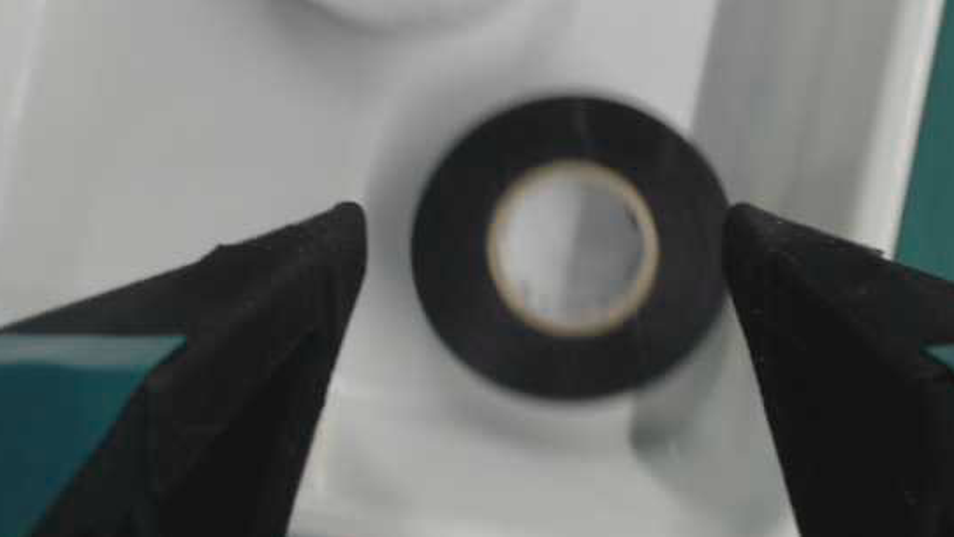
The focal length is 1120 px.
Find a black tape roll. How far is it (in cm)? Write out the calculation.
Position in the image: (597, 132)
Edge pixels: (565, 398), (572, 97)
Apparent size = √((572 - 565)² + (398 - 97)²) = 301 px
Real size ≈ 6.6 cm
Depth = focal length · real size / apparent size = 1120 · 6.6 / 301 = 24.6 cm
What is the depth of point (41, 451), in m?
0.090
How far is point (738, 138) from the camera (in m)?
0.263
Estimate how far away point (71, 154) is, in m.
0.269
